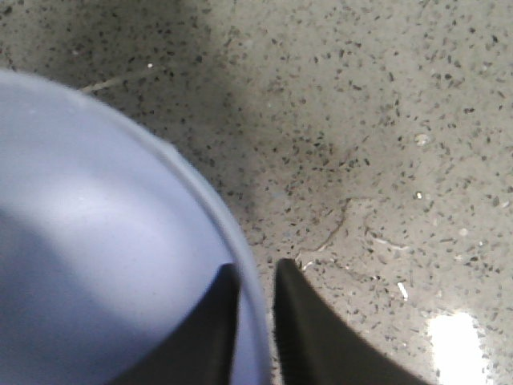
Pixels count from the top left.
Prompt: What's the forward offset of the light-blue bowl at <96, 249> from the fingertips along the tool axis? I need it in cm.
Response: 4.7

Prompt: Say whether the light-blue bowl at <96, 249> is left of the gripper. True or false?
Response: True.

